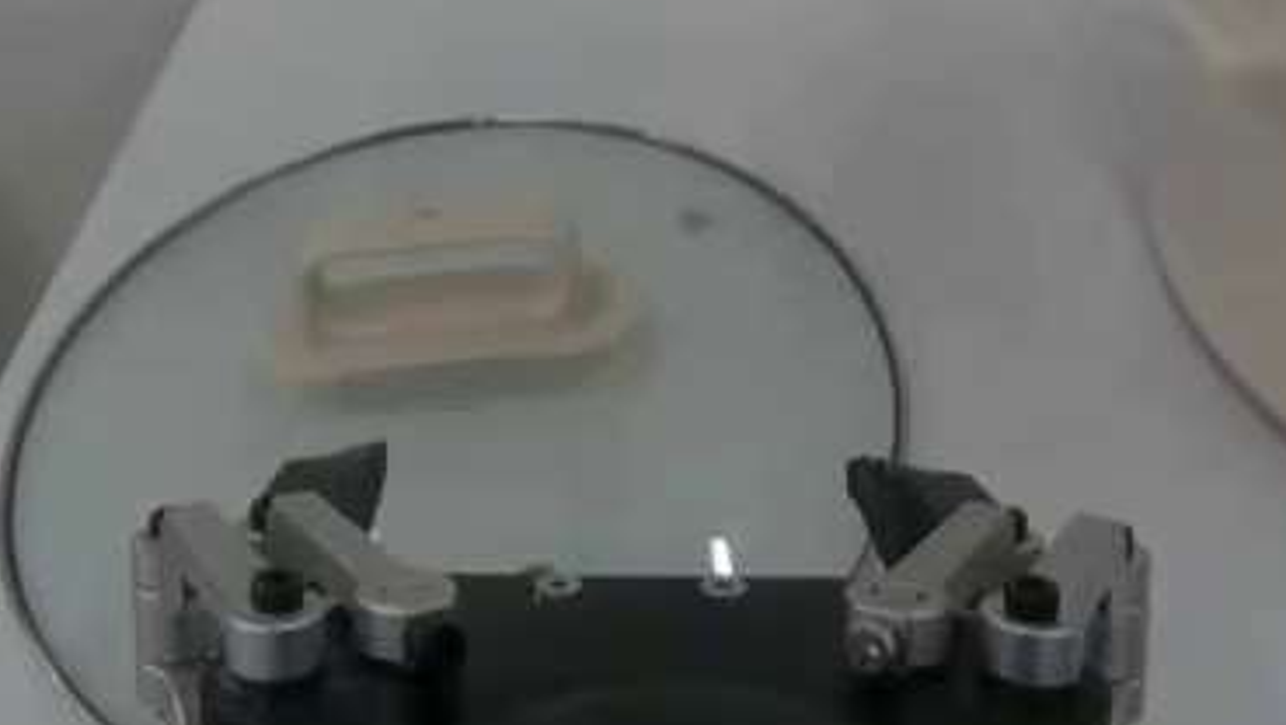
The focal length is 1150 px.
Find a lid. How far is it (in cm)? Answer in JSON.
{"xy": [534, 301], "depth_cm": 34.2}
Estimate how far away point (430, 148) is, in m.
0.469
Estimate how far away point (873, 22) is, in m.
0.533
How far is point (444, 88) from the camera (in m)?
0.513
